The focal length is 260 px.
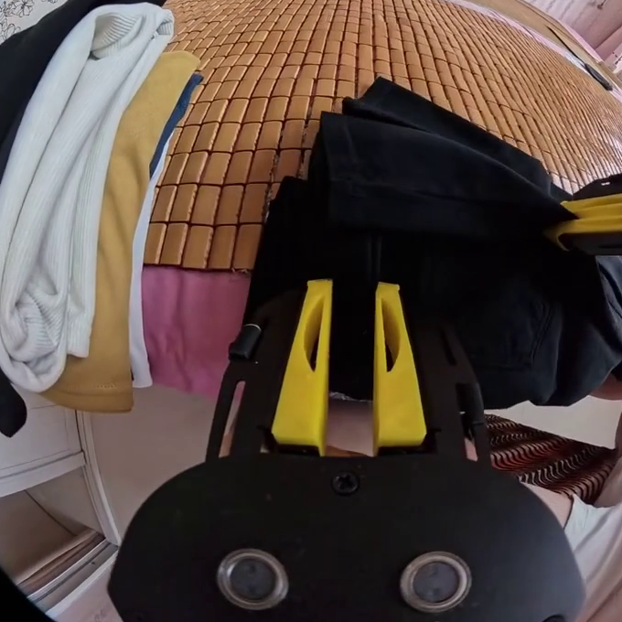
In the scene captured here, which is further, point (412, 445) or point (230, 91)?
point (230, 91)

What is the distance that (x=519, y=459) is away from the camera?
0.36m

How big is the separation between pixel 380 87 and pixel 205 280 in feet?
1.03

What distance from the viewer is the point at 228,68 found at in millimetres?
269

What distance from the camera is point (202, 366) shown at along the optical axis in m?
0.24

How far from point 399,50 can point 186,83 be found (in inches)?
14.11

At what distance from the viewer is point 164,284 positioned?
24.0 cm

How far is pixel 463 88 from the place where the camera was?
0.849 ft

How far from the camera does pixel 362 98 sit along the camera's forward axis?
24.2 centimetres

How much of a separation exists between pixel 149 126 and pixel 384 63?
35.0 centimetres

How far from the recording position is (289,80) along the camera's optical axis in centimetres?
25.9

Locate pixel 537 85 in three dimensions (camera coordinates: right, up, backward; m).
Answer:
(0.490, 0.501, -0.274)

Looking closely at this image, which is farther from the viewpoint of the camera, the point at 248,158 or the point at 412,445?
the point at 248,158

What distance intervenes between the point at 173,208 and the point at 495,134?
0.43 m

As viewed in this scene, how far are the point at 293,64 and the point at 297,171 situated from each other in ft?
0.72

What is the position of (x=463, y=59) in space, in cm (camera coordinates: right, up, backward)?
(26.6, 46.9, -27.3)

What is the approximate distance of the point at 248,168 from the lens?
24.4 cm

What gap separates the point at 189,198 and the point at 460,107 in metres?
0.38

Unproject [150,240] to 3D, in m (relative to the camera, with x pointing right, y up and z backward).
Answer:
(-0.173, 0.069, -0.242)

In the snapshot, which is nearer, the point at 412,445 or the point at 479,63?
the point at 412,445

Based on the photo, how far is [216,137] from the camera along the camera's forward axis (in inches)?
9.88
